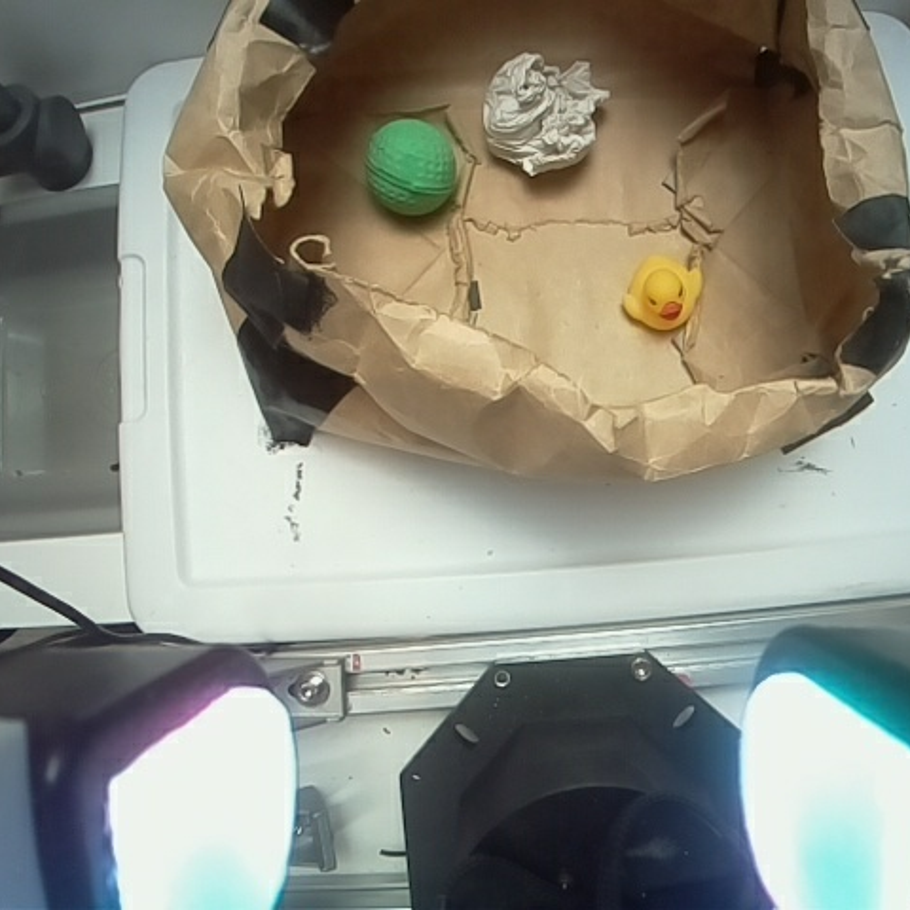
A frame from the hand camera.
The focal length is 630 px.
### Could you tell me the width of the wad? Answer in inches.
Roughly 2.1 in.

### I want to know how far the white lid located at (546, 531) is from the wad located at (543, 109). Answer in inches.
Just about 7.5 in.

